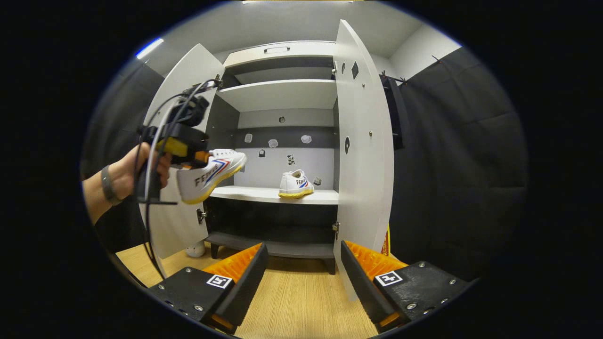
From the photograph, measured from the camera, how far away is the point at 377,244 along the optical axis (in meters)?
0.159

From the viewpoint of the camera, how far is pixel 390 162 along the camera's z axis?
0.158 metres

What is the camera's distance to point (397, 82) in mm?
833

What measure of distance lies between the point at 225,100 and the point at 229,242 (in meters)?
0.662

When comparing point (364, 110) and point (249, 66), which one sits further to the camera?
point (249, 66)

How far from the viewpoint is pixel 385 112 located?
0.515ft

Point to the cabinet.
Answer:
[282,50]

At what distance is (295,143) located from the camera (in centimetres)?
69.5

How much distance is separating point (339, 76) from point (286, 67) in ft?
0.987

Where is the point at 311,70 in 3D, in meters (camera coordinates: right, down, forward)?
(0.045, -0.526, 0.525)

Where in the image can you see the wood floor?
(297, 301)

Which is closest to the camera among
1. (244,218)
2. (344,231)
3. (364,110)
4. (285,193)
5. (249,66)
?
(364,110)

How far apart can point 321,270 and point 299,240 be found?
16.5cm

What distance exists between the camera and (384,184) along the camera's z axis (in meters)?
0.160

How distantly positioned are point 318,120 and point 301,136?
0.416ft

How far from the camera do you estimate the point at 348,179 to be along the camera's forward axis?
331 mm

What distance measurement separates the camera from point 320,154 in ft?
2.270

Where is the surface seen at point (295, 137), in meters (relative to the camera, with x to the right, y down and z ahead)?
(-0.030, -0.194, 0.694)

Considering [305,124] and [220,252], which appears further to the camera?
[305,124]
